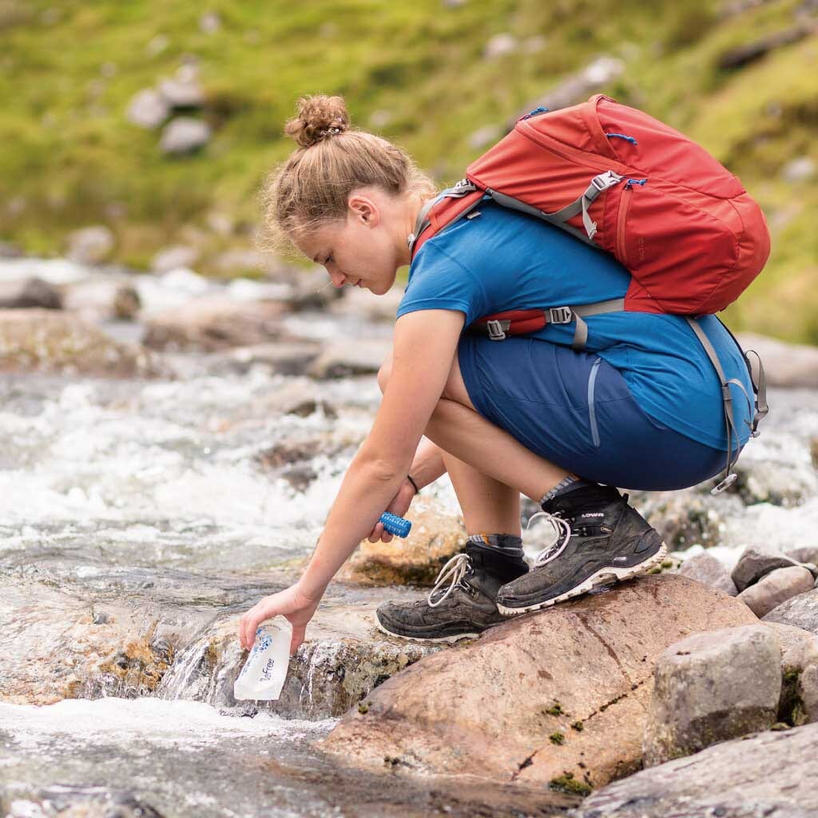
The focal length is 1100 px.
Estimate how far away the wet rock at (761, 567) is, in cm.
458.2
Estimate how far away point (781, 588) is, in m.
4.262
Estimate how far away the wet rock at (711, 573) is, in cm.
473.4
